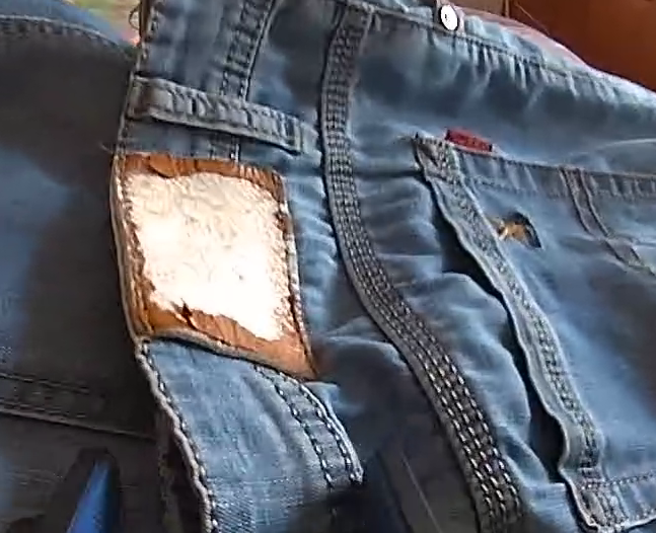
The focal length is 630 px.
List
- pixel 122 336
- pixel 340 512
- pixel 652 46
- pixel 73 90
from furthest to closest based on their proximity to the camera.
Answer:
pixel 652 46 > pixel 73 90 > pixel 122 336 > pixel 340 512

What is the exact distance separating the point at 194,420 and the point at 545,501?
0.269 ft

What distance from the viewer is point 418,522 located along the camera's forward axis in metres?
0.089

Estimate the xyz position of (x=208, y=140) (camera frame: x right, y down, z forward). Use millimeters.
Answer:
(-35, -38, 183)

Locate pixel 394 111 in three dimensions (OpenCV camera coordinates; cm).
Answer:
(2.5, -5.6, 22.4)

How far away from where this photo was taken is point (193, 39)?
18.0 cm

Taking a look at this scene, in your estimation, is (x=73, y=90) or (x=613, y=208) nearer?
(x=73, y=90)

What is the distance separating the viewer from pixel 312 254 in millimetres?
174

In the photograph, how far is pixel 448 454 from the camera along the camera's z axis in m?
0.135

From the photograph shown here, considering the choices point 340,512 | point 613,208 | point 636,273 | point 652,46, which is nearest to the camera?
point 340,512

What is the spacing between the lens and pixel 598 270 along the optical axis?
20.4cm

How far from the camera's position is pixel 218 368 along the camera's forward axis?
0.126 m

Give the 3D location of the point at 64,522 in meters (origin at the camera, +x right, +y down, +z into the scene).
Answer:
(-0.038, 0.038, 0.081)

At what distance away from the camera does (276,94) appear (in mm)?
201

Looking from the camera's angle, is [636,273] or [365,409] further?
[636,273]

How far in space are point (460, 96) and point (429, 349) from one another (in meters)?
0.122

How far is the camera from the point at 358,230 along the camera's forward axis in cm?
18.9

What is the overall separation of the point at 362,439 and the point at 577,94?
19.5cm

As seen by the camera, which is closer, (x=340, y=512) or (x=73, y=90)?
(x=340, y=512)

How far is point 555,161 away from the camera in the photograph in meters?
0.251

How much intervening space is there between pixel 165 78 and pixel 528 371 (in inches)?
5.24

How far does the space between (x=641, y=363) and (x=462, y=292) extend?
68 mm

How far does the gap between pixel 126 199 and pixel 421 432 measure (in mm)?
93
